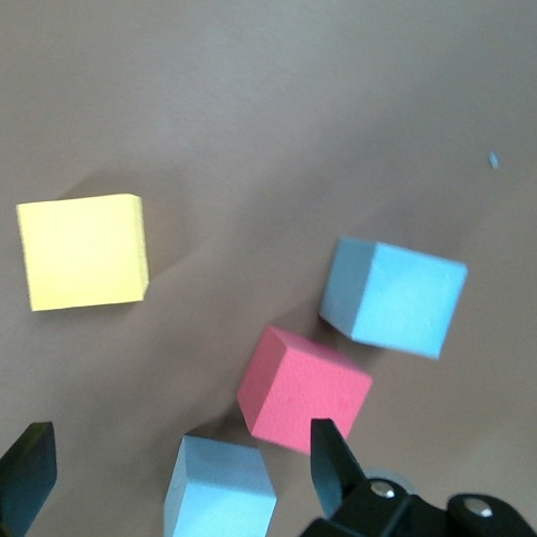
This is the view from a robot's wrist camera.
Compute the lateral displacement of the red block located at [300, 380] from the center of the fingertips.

The horizontal offset in the image from the tool tip to the red block located at [300, 380] is 66 mm to the right.

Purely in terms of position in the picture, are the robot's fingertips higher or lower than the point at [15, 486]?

The robot's fingertips are higher in the picture.

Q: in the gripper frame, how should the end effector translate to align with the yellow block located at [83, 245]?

Aligning the claw with the yellow block located at [83, 245] in the tool frame takes 59 mm to the left and 64 mm up.

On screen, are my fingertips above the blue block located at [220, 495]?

Yes.

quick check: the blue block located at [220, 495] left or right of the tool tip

The lateral correction needed for the blue block located at [220, 495] is to the right.

